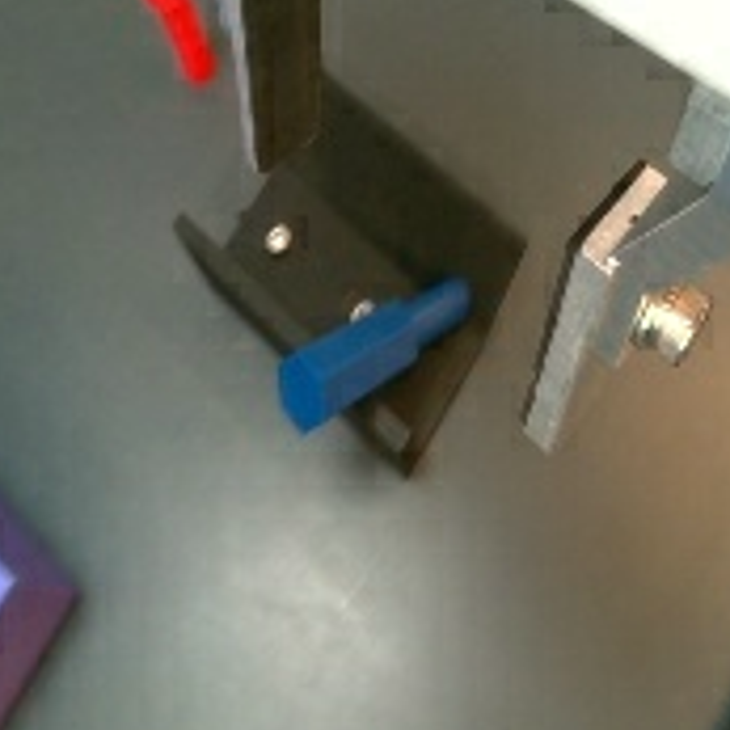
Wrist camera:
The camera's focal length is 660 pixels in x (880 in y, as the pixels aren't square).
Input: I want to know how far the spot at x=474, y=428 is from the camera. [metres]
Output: roughly 0.293m
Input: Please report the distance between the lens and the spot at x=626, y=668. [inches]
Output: roughly 10.4in
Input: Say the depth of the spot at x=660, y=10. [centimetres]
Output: roughly 7.2cm
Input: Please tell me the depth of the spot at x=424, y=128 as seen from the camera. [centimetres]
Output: roughly 33.0cm
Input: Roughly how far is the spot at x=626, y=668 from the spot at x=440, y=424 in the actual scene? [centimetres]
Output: roughly 10.7cm
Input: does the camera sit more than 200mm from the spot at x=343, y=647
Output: yes
